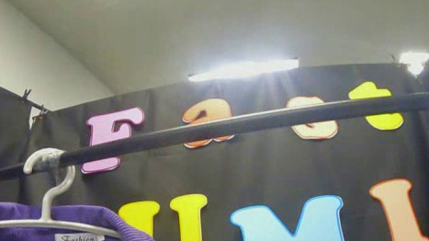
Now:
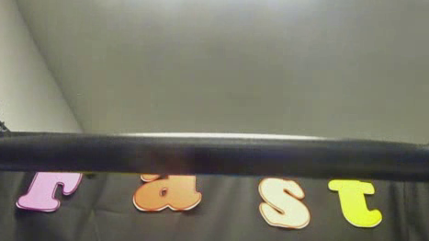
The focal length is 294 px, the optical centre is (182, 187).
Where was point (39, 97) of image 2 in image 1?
[58, 68]
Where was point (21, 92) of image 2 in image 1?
[42, 70]
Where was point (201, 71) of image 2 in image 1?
[202, 7]
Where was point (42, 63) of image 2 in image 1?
[47, 39]
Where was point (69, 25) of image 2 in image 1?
[59, 0]
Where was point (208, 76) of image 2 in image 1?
[210, 11]
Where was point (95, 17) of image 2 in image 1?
out of view
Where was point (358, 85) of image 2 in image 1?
out of view
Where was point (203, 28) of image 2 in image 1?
out of view
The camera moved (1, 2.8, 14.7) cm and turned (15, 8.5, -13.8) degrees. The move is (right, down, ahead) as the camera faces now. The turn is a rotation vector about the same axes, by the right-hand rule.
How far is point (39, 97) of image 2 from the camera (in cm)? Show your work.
Same point in image 1: (58, 68)
Lens distortion: too large to triangulate
Depth ≈ 237.9 cm
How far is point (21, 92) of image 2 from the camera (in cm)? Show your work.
Same point in image 1: (42, 70)
Lens distortion: too large to triangulate
Depth ≈ 214.6 cm
